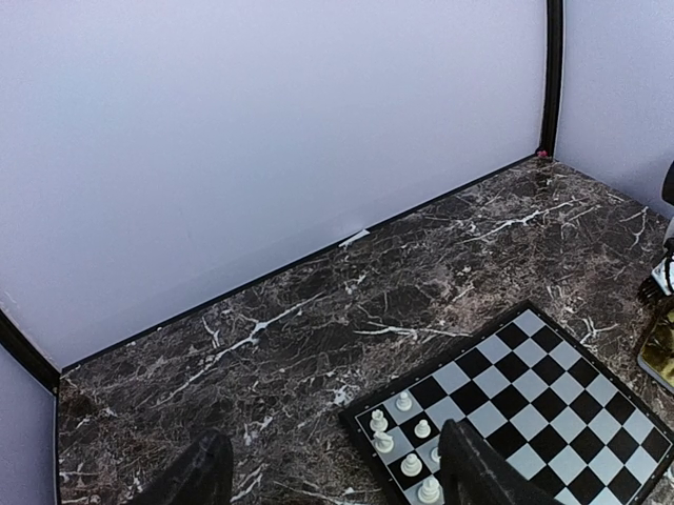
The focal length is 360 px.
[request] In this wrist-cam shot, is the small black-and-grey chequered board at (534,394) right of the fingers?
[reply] Yes
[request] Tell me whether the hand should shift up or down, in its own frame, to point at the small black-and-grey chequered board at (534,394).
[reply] Move down.
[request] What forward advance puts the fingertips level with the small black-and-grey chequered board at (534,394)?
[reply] 17.2 cm from the fingertips.
